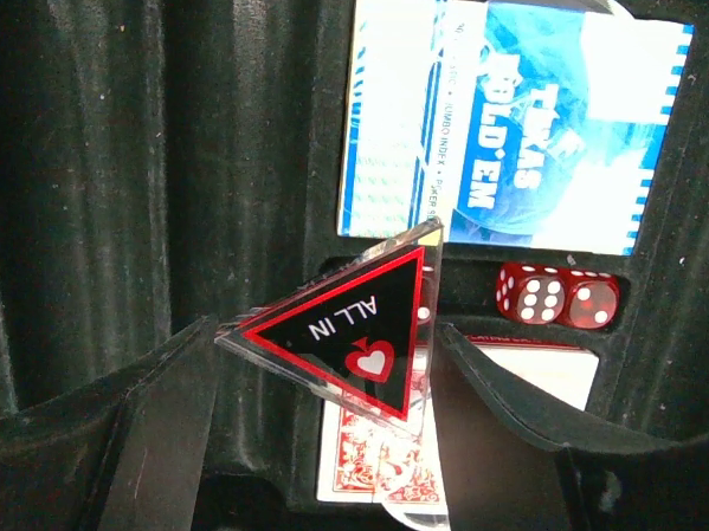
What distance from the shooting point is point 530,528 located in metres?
0.068

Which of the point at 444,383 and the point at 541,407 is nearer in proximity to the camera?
the point at 541,407

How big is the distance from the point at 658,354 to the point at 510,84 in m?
0.124

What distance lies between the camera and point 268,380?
0.184 m

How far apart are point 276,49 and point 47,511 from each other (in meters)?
0.120

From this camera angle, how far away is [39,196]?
0.153 metres

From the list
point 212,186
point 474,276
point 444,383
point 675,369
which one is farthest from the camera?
point 675,369

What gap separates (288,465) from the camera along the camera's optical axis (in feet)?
0.606

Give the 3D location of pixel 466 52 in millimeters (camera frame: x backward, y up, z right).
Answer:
(-132, 55, 29)

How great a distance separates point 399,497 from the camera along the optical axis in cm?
18.3

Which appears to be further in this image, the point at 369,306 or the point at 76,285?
the point at 76,285

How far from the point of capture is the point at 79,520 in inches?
2.71

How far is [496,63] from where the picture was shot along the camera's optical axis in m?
0.133

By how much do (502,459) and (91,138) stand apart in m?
0.142

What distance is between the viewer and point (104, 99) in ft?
0.480

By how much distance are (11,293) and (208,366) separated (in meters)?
0.067

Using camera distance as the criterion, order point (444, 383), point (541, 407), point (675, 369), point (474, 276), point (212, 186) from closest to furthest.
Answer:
1. point (541, 407)
2. point (444, 383)
3. point (212, 186)
4. point (474, 276)
5. point (675, 369)

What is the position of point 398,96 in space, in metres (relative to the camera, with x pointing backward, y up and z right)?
(-0.136, 0.045, 0.011)

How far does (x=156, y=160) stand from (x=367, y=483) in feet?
0.423

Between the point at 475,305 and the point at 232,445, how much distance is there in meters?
0.105

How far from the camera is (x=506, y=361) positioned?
0.171 metres

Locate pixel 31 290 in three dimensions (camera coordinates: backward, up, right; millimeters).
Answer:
(-156, -8, -100)

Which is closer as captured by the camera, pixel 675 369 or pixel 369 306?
pixel 369 306
